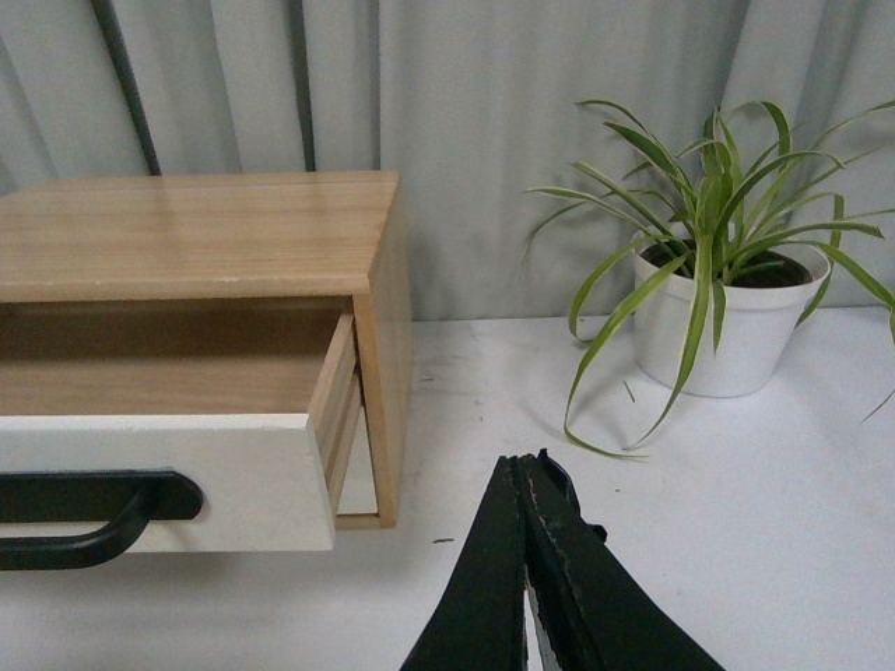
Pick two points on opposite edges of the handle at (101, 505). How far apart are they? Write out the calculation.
True size: about 3.8 cm
Endpoints: (100, 472), (103, 562)
Size in pixels = sqrt((103 - 100)^2 + (562 - 472)^2) = 90 px
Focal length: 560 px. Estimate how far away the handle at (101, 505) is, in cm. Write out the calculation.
Depth = focal length * true size / size in pixels = 560 * 3.8 / 90 = 23.6 cm
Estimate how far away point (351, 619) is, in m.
0.37
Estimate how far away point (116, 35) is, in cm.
53.1
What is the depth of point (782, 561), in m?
0.40
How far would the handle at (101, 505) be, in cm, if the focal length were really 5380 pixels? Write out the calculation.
Depth = focal length * true size / size in pixels = 5380 * 3.8 / 90 = 227.2 cm
